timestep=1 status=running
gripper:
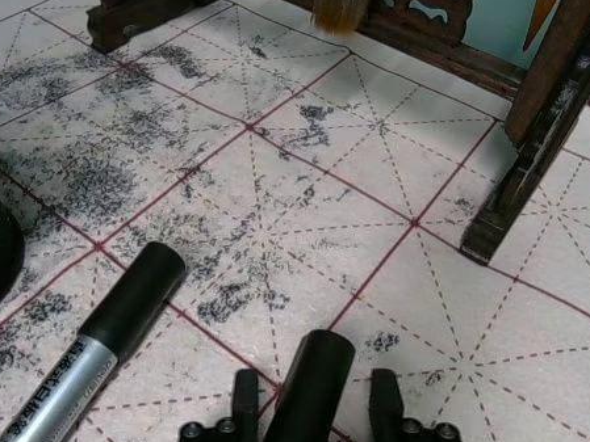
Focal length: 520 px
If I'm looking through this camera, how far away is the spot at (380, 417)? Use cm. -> 14.4cm
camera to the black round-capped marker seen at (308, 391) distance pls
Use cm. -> 16.7cm
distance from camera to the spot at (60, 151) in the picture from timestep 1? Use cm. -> 25.2cm
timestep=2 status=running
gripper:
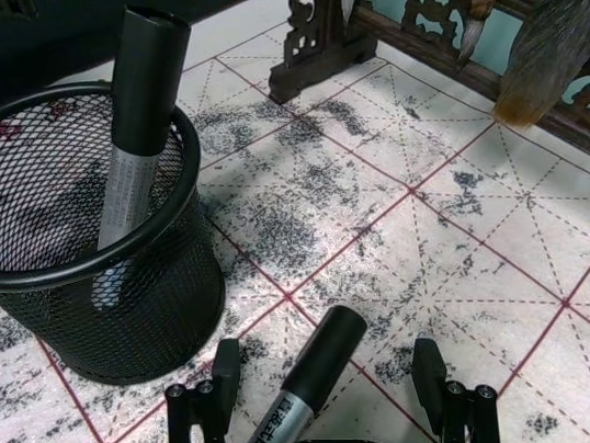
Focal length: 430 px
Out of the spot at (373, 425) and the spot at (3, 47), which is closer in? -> The spot at (373, 425)
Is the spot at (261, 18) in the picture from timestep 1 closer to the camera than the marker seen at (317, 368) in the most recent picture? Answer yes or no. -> No
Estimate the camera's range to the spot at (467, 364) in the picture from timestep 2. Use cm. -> 19.3cm
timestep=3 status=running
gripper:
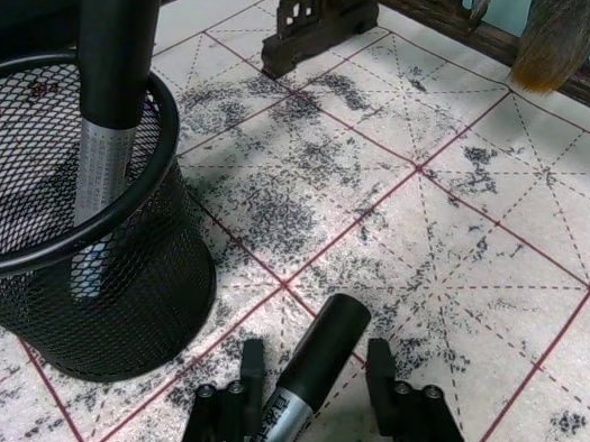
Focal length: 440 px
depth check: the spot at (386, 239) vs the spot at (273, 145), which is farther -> The spot at (273, 145)
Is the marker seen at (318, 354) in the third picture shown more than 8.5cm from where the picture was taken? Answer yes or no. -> Yes
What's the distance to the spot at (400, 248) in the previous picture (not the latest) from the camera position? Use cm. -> 22.9cm
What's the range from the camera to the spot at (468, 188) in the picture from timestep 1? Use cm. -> 25.0cm
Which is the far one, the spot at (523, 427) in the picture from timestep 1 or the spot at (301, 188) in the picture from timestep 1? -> The spot at (301, 188) in the picture from timestep 1
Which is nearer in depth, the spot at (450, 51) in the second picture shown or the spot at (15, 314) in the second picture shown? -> The spot at (15, 314) in the second picture shown
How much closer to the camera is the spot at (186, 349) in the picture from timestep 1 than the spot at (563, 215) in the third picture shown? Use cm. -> 2.9cm
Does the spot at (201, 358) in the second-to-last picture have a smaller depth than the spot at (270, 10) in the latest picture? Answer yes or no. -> Yes
